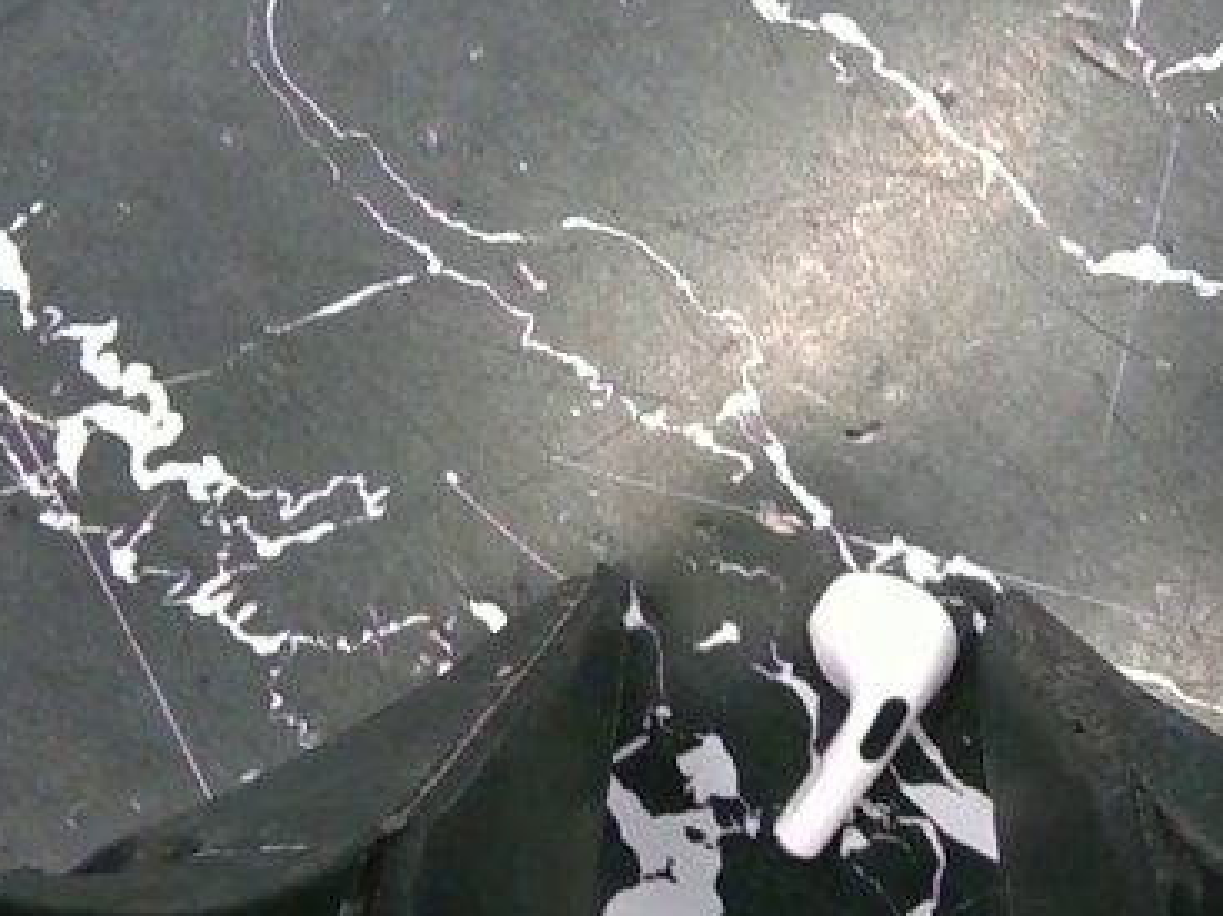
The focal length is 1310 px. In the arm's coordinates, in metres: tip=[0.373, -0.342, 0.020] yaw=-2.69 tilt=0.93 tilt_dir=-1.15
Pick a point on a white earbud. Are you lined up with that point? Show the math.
White earbud: at (881, 634)
Going straight down, the gripper lands at: (792, 616)
Gap right in the image ≈ 0.009 m
Gap up in the image ≈ -0.001 m
Image right, in the arm's axes = (cos(yaw), sin(yaw)) = (cos(-2.69), sin(-2.69)) = (-0.900, -0.436)
Image up, in the arm's axes = (-sin(yaw), cos(yaw)) = (0.436, -0.900)
Move = gap right × image right + gap up × image up = 0.009 × (-0.900, -0.436) + (-0.001) × (0.436, -0.900) = (-0.009, -0.003) m
New position = tip + move = (0.373, -0.342) + (-0.009, -0.003) = (0.364, -0.345) m
Distance to move = √((-0.009)² + (-0.003)²) = 0.009 m
Lined up (within 0.02 m)? 0.009 < 0.02, so yes
